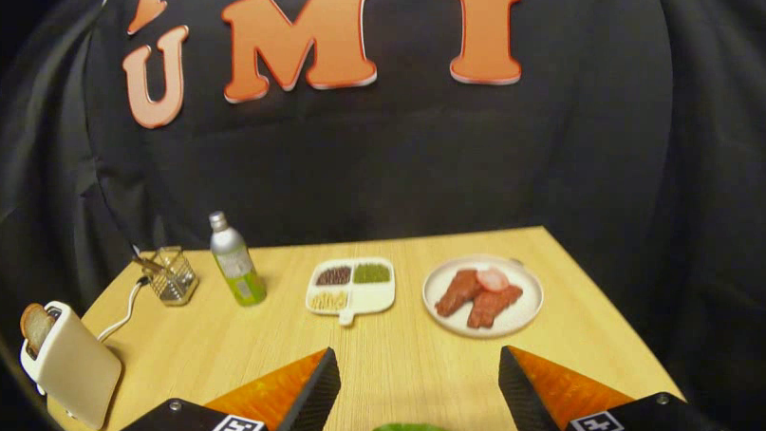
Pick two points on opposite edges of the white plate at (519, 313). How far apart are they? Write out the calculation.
Physical size ~ 19.5 cm
Edge pixels: (422, 296), (543, 296)
Size in the image = 543 - 422 = 121 px
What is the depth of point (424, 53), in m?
0.517
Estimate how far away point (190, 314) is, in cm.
45.3
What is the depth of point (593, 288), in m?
0.474
